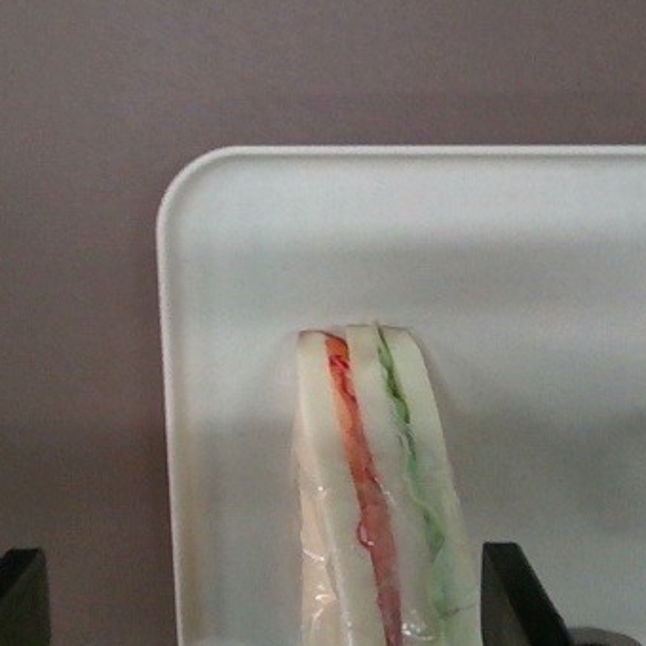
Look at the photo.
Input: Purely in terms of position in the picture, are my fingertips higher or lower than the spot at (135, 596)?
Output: The fingertips are higher in the picture.
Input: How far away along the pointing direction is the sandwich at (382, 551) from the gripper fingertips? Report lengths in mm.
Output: Still 71 millimeters.
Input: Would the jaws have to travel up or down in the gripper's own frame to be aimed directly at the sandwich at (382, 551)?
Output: Shift down.
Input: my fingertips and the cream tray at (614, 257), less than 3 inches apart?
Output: No.
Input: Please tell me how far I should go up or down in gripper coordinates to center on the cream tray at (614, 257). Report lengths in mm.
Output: Shift 42 millimeters up.
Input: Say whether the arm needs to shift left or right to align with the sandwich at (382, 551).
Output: Easy: right.
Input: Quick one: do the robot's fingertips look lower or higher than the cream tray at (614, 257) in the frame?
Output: In the frame, the robot's fingertips appear lower than the cream tray at (614, 257).
